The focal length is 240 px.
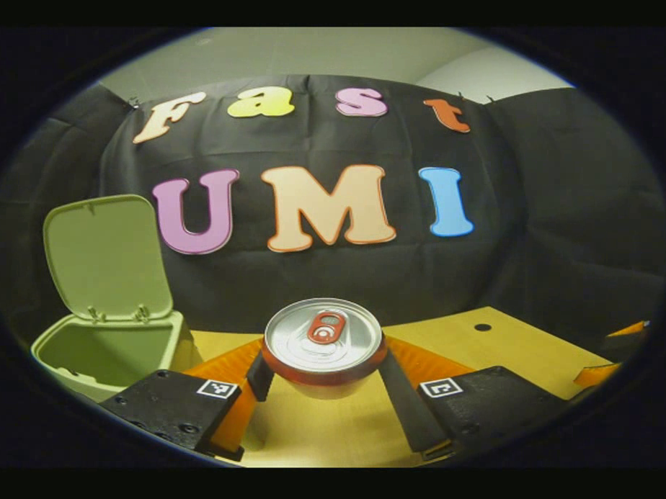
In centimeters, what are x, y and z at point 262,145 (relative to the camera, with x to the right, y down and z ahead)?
(-20.9, -35.6, 59.2)

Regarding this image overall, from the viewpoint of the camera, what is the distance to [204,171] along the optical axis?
0.564 m

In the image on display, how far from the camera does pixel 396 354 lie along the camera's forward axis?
0.114 meters

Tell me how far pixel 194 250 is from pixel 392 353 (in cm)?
64.9

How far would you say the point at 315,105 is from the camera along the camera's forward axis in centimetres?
63.0

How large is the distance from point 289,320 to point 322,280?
1.697 ft

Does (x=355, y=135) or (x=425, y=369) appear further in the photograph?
(x=355, y=135)

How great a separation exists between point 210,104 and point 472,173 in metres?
1.010

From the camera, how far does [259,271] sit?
2.034 ft

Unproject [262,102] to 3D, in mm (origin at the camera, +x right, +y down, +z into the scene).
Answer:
(-245, -591, 616)

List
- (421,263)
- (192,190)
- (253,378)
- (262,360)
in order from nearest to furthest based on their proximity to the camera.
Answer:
1. (253,378)
2. (262,360)
3. (192,190)
4. (421,263)

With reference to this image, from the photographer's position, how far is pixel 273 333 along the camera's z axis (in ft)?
0.390

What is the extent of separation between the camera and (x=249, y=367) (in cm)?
9.9

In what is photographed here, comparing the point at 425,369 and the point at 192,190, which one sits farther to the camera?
the point at 192,190

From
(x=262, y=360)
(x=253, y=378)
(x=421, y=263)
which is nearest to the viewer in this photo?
(x=253, y=378)

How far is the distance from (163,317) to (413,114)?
93.3cm

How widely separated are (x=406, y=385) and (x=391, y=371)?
0.083ft

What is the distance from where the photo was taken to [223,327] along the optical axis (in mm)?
647

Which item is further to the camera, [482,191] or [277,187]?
[482,191]

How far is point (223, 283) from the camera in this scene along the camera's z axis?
0.614 metres

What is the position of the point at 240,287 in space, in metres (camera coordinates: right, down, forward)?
(-0.273, 0.128, 0.623)

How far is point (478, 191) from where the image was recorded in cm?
66.9

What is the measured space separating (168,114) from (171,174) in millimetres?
378
